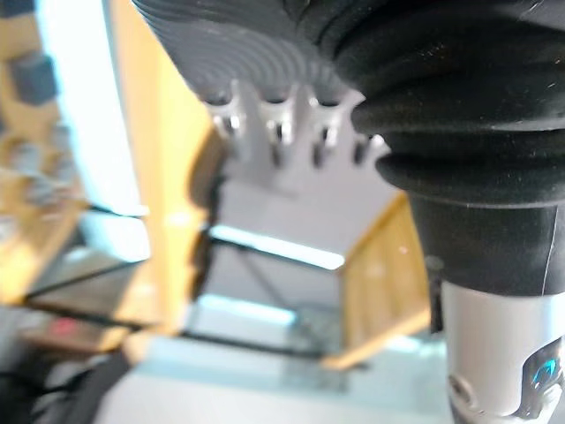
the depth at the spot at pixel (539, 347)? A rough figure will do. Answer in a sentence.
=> Along the camera's viewing axis, the spot at pixel (539, 347) is 0.15 meters out.
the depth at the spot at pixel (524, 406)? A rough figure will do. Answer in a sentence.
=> Along the camera's viewing axis, the spot at pixel (524, 406) is 0.17 meters out.
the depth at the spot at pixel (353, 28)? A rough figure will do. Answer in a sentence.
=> Along the camera's viewing axis, the spot at pixel (353, 28) is 0.08 meters out.
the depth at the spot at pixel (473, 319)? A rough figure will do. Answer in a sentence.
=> Along the camera's viewing axis, the spot at pixel (473, 319) is 0.16 meters out.
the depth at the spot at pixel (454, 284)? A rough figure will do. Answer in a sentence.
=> Along the camera's viewing axis, the spot at pixel (454, 284) is 0.17 meters out.
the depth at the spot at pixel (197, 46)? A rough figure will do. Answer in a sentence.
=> Along the camera's viewing axis, the spot at pixel (197, 46) is 0.09 meters out.
